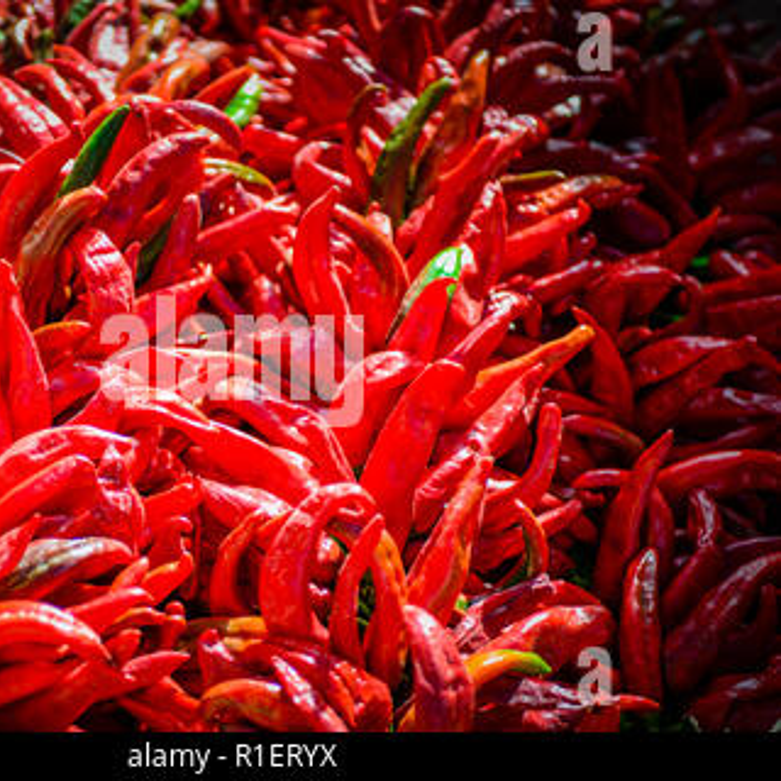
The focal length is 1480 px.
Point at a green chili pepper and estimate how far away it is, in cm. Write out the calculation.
Location: (403, 152)
Endpoints: (384, 208), (440, 79)
Size in the image = sqrt((440 - 384)^2 + (208 - 79)^2) = 141 px
Physical size: about 8.0 cm
Depth = focal length * physical size / size in the image = 1480 * 8.0 / 141 = 84.0 cm
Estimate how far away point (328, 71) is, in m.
0.935
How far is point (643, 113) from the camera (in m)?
0.996
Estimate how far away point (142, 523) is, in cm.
68.4
